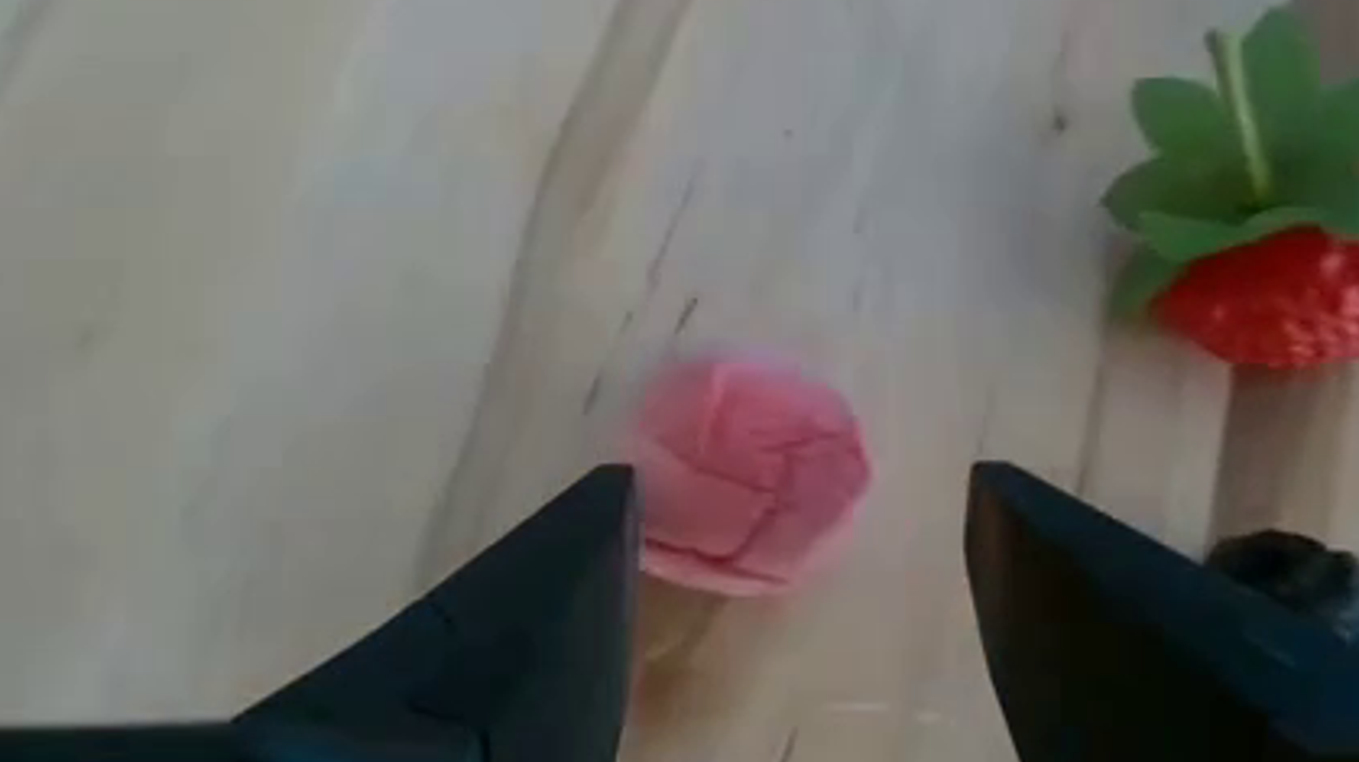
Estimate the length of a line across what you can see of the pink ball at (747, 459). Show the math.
True size ≈ 2.7 cm
Edges: (747, 358), (747, 595)
Apparent size = 595 - 358 = 237 px
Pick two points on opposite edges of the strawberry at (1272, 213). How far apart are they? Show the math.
True size ≈ 3.5 cm
Edges: (1213, 355), (1324, 92)
Apparent size = √((1324 - 1213)² + (355 - 92)²) = 285 px
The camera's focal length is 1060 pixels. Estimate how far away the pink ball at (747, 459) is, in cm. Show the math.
Depth = focal length · true size / apparent size = 1060 · 2.7 / 237 = 12.1 cm
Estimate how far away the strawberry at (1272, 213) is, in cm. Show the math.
Depth = focal length · true size / apparent size = 1060 · 3.5 / 285 = 13.0 cm
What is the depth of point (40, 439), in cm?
13.1
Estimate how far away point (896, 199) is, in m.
0.14
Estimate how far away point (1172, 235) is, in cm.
13.2
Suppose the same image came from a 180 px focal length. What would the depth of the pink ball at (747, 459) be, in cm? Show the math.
Depth = focal length · true size / apparent size = 180 · 2.7 / 237 = 2.1 cm
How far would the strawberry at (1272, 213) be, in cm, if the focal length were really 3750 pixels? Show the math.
Depth = focal length · true size / apparent size = 3750 · 3.5 / 285 = 46.1 cm
